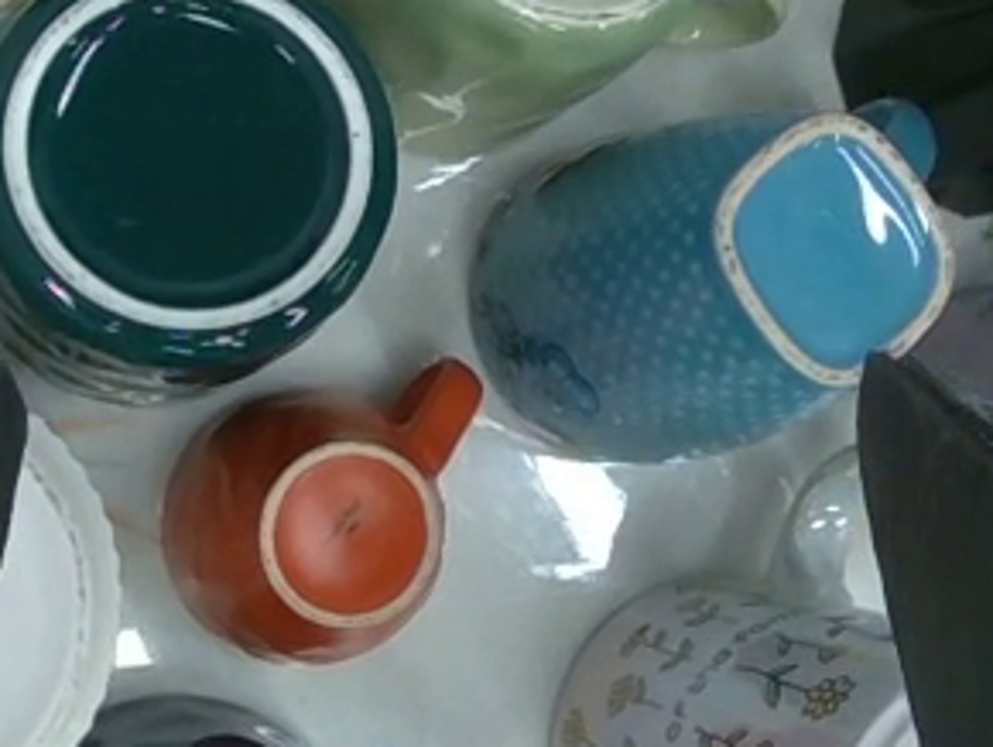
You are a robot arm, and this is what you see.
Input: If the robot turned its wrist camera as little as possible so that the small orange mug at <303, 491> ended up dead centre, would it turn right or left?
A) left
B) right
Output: A)
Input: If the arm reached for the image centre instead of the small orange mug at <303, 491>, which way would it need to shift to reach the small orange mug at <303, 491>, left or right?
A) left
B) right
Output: A)
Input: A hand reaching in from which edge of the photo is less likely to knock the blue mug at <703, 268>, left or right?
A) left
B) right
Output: A)
